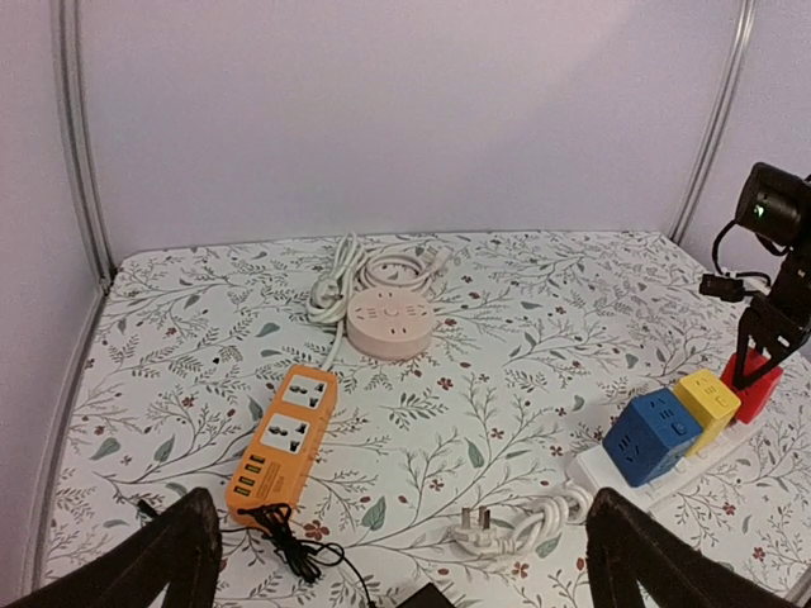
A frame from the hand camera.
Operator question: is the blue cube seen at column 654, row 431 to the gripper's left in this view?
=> No
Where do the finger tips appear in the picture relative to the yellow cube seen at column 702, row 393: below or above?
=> Below
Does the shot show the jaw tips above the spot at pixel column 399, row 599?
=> Yes
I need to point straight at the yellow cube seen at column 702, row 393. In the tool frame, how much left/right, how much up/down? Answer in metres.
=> 0.290 m to the right; 0.141 m down
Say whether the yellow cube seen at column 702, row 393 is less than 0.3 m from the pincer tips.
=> No
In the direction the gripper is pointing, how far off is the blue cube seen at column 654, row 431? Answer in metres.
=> 0.166 m
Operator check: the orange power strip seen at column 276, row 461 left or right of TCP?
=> Left
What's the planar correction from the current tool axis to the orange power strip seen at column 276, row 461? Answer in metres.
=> 0.099 m to the left; 0.162 m down
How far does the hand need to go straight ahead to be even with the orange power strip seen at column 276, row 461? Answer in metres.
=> 0.168 m
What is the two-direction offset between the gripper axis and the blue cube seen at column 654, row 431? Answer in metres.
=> 0.206 m to the right; 0.139 m down
